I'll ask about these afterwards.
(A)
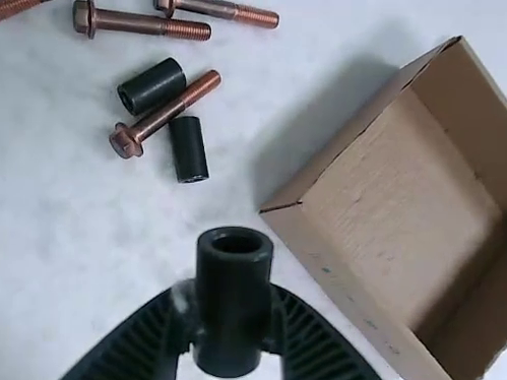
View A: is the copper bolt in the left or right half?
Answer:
left
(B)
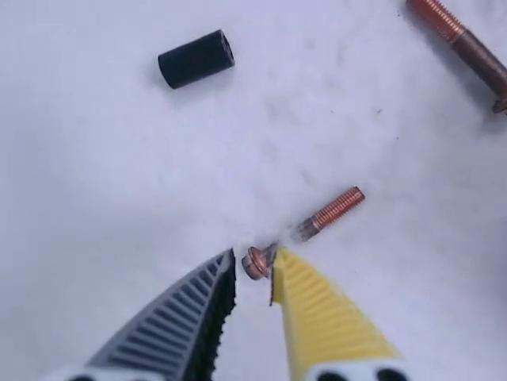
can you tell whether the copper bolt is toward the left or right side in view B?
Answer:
right
